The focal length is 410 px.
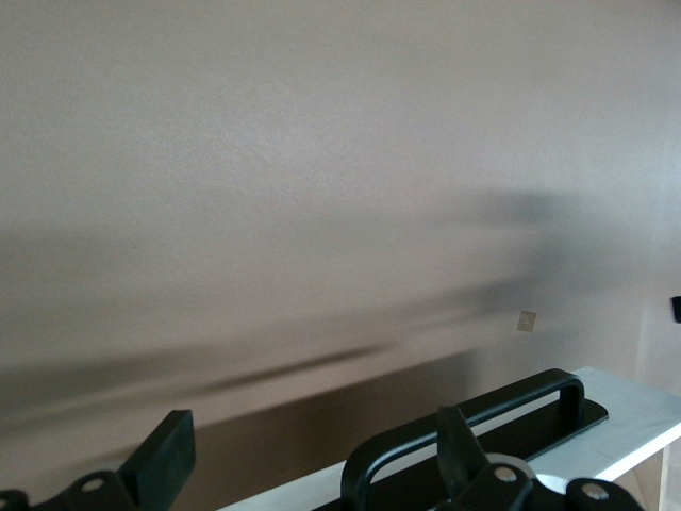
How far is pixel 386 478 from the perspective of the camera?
0.208 metres

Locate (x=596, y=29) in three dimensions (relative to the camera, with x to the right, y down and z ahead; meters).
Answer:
(0.276, -0.252, 0.447)

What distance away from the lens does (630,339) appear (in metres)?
0.602

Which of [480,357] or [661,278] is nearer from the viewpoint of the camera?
[480,357]

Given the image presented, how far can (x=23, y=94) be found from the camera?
0.704ft

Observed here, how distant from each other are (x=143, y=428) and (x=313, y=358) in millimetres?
129

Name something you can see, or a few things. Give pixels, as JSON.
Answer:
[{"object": "handle", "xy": [469, 422]}]

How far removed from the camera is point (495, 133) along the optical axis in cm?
39.5

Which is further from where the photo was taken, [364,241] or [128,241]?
[364,241]

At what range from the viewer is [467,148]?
1.247 feet

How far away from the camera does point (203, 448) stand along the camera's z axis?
298 mm

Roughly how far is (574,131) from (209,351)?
441 mm

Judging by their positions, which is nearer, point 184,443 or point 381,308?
point 184,443

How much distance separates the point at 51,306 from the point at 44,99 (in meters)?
0.114

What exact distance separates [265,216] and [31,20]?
0.162 m

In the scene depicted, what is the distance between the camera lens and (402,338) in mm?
378

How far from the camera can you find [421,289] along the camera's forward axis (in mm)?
381

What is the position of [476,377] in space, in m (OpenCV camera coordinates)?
(0.142, 0.126, 0.441)
